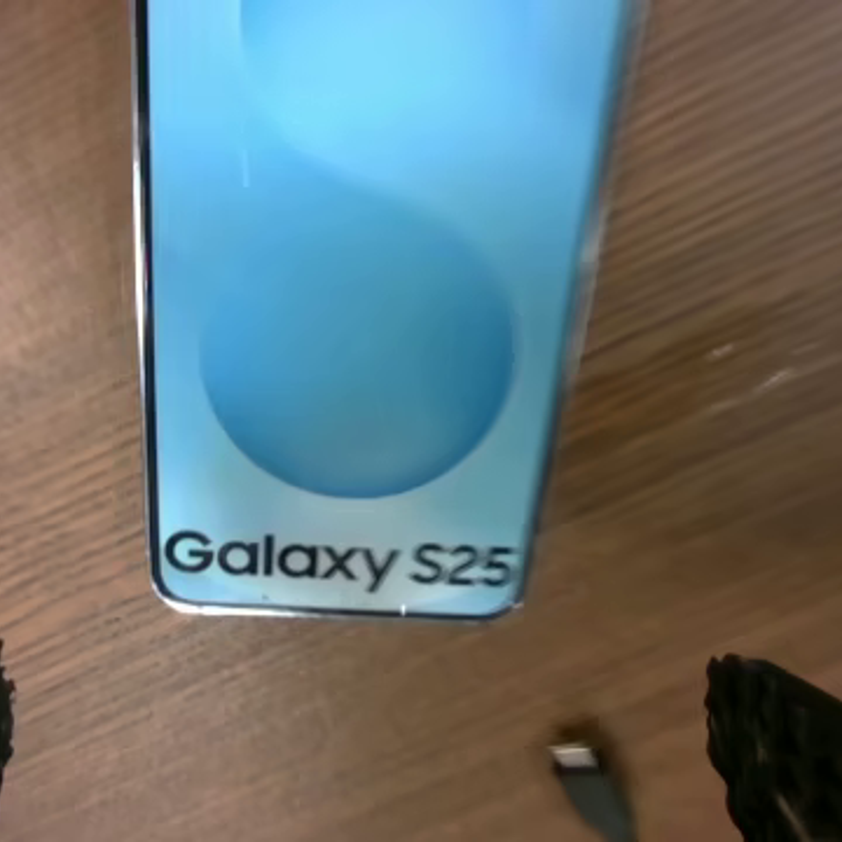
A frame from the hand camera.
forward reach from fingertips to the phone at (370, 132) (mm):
46
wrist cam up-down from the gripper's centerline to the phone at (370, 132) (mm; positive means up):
62
